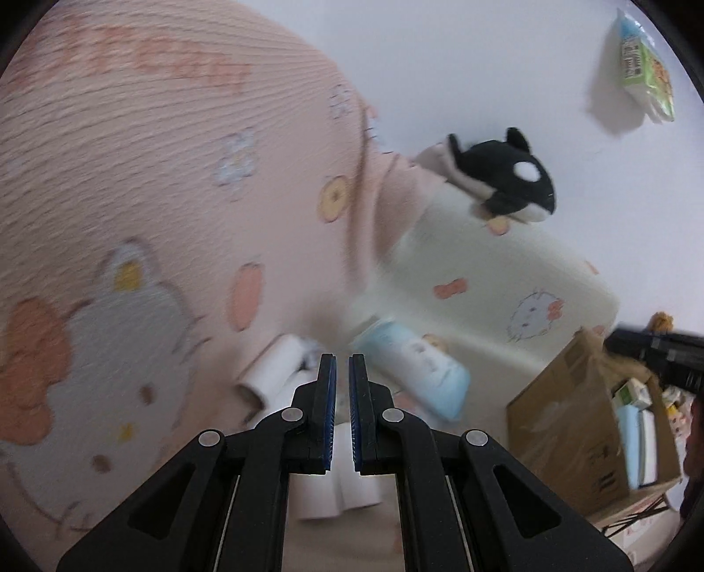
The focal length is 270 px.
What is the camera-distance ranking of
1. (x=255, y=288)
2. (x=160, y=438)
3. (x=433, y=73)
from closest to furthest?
(x=160, y=438), (x=255, y=288), (x=433, y=73)

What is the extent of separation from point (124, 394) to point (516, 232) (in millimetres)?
519

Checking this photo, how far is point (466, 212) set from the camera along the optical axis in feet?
1.242

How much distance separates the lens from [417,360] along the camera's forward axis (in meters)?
0.368

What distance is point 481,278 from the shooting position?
42.8 cm

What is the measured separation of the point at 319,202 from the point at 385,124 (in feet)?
0.756

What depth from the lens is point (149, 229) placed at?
12.3cm

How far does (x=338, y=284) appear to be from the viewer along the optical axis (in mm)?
436

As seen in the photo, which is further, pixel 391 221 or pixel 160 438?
pixel 391 221

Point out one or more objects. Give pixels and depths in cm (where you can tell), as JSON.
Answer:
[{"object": "white rolls", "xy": [273, 374], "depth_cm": 27.4}, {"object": "snack pack", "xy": [642, 66]}, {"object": "blue pack", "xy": [413, 374], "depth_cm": 35.7}, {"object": "box", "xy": [567, 417]}]

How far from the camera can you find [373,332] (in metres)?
0.395

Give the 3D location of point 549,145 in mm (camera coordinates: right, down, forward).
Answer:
(393, -286, 355)

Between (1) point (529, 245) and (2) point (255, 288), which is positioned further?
(1) point (529, 245)

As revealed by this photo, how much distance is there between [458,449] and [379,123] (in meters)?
0.512

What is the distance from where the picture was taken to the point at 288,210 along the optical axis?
28.6cm

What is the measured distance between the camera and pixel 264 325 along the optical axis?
0.292 meters

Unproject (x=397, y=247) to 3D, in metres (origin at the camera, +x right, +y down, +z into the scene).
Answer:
(0.083, -0.074, 0.432)

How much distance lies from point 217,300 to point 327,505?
21.7 cm
